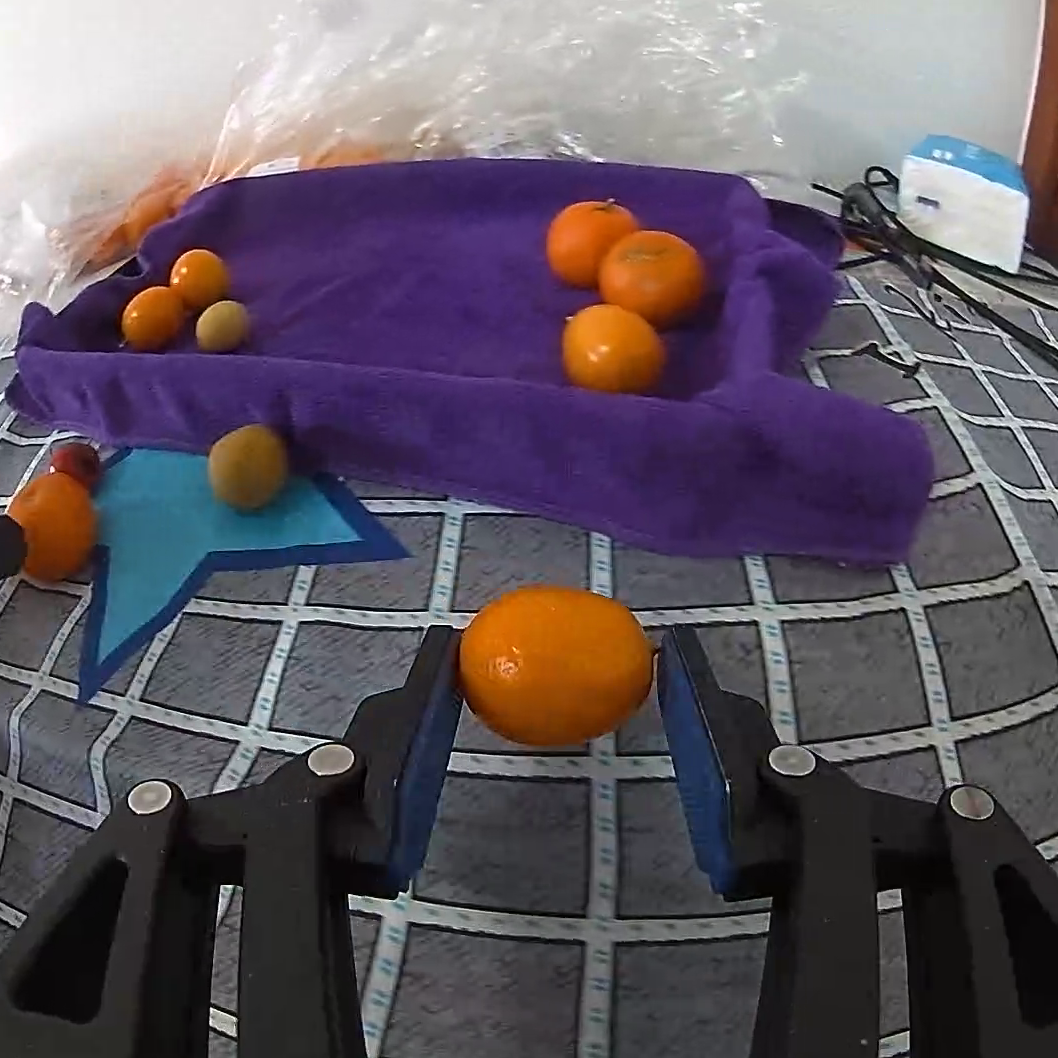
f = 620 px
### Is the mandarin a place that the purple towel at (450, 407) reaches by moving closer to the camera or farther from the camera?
closer

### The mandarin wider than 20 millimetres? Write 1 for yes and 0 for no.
1

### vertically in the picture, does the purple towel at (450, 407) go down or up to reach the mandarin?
down

